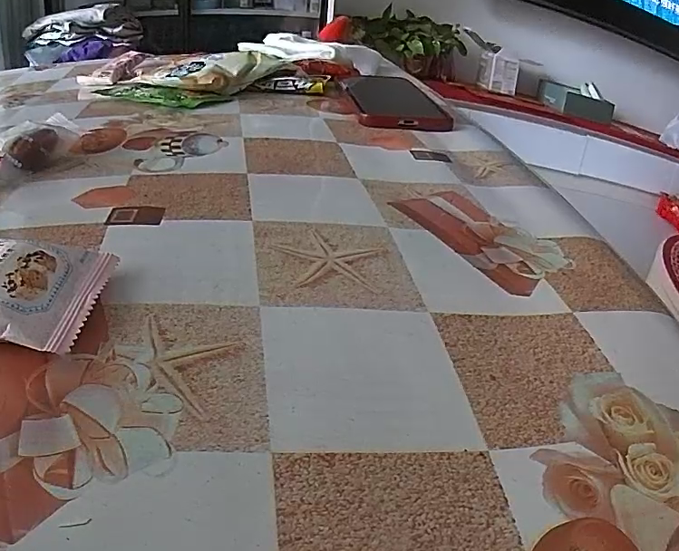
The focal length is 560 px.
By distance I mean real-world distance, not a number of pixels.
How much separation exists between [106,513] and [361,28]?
2.073 metres

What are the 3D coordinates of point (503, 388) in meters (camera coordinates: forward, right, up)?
(0.172, 0.053, -0.034)

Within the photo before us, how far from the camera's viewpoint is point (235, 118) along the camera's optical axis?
1.309ft

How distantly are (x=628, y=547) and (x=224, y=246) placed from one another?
7.13 inches

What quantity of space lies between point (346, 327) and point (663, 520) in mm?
119

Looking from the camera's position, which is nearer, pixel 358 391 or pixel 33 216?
pixel 358 391

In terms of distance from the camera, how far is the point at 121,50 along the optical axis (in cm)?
140.0

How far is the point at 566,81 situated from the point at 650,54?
51.1 centimetres

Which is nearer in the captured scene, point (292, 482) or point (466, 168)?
point (292, 482)

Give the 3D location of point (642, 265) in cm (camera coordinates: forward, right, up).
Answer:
(175.6, 105.8, 9.2)

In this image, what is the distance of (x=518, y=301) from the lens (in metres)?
0.220

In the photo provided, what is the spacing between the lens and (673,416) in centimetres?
16.9

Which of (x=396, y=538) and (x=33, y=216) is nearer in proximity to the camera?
(x=396, y=538)

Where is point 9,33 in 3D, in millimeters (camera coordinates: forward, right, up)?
(1307, -877, 764)

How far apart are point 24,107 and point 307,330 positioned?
1.307ft

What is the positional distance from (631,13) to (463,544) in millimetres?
2590

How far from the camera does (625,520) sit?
0.129 metres

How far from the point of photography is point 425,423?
15.4cm

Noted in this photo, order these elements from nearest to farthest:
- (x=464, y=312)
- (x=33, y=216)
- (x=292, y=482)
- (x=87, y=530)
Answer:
(x=87, y=530)
(x=292, y=482)
(x=464, y=312)
(x=33, y=216)

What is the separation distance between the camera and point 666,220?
2.223 metres

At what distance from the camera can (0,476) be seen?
11.4 centimetres

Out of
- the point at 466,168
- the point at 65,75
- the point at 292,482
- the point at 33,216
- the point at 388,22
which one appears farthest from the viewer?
the point at 388,22

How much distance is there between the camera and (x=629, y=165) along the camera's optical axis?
2.207m
